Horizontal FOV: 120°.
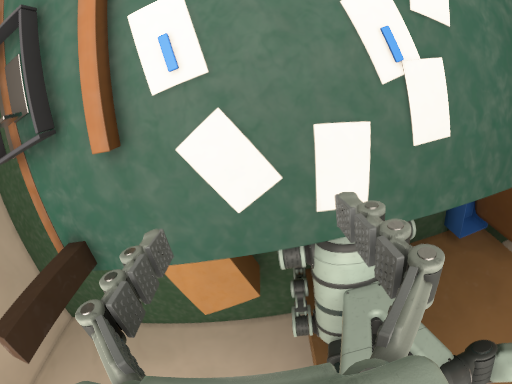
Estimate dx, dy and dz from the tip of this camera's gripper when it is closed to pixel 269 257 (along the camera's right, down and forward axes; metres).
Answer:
(0.081, 0.352, 1.223)

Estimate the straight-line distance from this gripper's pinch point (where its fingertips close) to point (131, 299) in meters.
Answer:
0.08

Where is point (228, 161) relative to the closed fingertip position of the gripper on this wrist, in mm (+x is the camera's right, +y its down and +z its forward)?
(-36, -68, 206)

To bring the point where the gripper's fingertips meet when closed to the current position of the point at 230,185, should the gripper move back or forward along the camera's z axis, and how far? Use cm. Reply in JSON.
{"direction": "forward", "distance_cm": 22.1}

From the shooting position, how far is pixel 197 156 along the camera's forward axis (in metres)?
0.35

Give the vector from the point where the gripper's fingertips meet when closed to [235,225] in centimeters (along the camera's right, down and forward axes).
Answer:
(-3.0, 3.1, 25.1)

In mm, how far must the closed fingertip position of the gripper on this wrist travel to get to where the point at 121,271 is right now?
78

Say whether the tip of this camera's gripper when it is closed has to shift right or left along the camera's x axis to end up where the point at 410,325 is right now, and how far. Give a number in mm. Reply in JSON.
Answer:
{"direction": "right", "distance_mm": 49}

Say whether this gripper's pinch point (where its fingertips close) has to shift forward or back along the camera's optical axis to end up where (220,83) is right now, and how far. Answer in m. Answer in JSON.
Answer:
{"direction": "forward", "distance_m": 0.166}

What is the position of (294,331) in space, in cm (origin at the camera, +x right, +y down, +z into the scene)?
(14.8, 53.7, 83.2)

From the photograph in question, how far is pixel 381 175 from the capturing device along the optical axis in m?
0.36

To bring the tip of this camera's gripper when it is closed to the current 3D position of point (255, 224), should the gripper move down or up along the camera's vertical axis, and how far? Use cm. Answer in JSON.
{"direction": "down", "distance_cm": 2.9}

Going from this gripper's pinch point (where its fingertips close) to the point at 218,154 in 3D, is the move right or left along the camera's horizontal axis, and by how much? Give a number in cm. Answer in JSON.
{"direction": "left", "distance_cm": 5.1}

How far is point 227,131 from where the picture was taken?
13.27 inches

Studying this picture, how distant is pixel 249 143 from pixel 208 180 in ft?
0.28

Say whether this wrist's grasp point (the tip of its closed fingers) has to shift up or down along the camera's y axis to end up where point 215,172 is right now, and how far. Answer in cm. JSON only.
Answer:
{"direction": "up", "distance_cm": 5.3}

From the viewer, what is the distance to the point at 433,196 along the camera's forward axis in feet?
1.25

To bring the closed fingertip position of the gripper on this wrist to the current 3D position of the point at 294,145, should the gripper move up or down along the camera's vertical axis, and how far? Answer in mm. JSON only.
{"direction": "up", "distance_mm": 91}

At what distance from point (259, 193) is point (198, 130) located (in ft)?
0.43

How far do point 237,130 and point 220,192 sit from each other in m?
0.10
